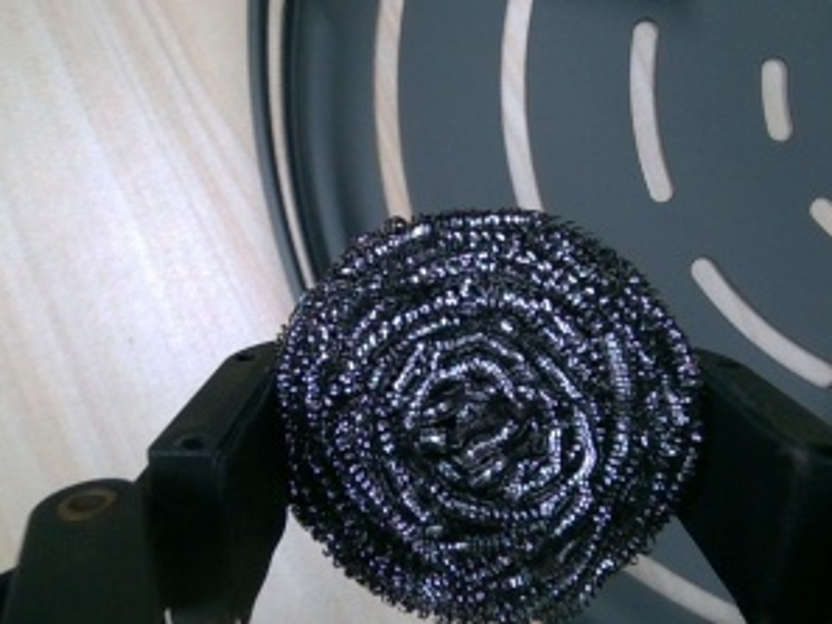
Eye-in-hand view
breadth of the round steel wool scourer (centimeters) = 5
the round steel wool scourer observed depth (centimeters) = 7
